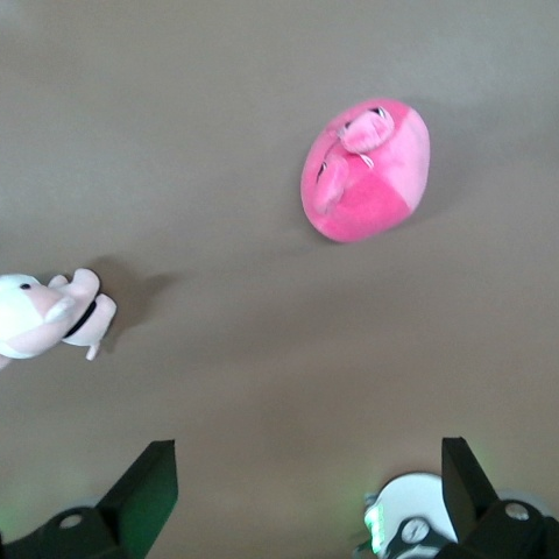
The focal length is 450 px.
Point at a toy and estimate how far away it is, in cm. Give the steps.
Location: (363, 179)
Opposite edges: (341, 113), (390, 227)
Size in the image = sqrt((390 - 341)^2 + (227 - 113)^2) = 124 px
Physical size: about 14.7 cm
Depth = focal length * physical size / size in the image = 450 * 14.7 / 124 = 53.3 cm
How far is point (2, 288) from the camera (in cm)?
59.1
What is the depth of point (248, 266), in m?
0.699
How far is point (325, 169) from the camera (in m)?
0.484
